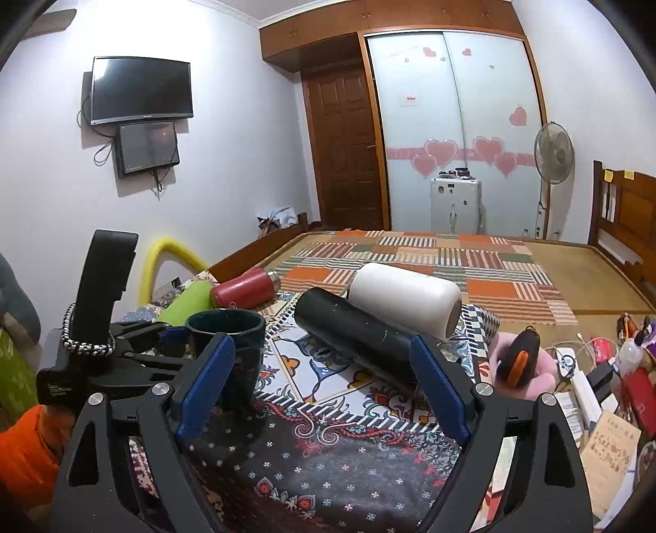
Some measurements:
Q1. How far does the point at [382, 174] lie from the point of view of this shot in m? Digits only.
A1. 2.03

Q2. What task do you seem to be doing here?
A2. Probably picking up or sorting objects on the bed.

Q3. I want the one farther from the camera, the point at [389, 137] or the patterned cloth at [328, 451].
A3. point at [389, 137]

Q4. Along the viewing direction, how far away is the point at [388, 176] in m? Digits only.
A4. 2.05

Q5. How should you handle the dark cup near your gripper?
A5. Grip it gently around its sides and keep it upright in case there is something inside.

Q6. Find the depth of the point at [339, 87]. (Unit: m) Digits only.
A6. 2.34

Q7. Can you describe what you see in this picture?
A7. A gripper is reaching over a bed with patterned covers that holds several bottles or cylinders, a dark cup and a pile of clutter, with a wardrobe, a wooden door and a wall-mounted screen behind.

